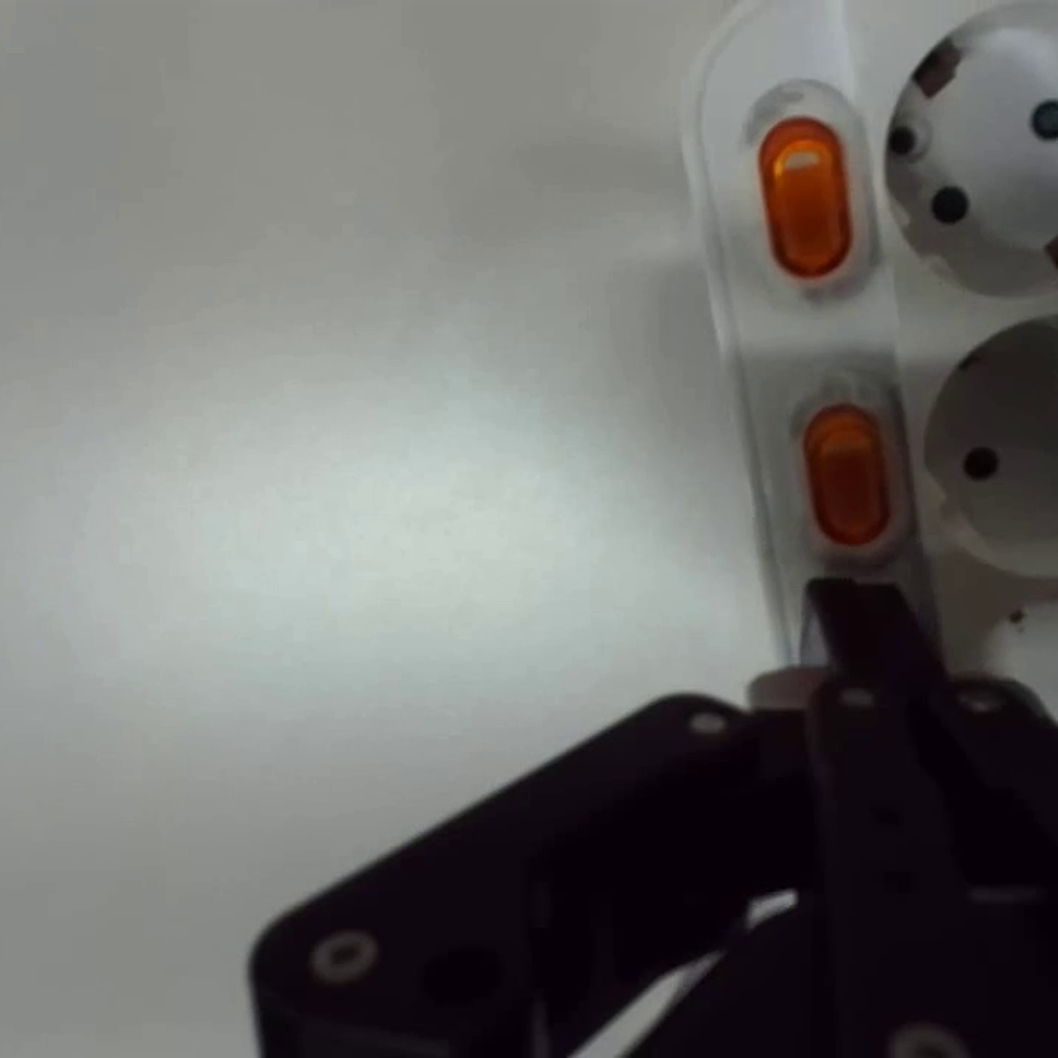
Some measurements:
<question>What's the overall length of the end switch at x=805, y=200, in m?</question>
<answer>0.023</answer>
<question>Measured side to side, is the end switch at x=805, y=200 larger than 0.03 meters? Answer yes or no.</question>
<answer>No</answer>
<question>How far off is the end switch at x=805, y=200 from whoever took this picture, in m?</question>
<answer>0.156</answer>
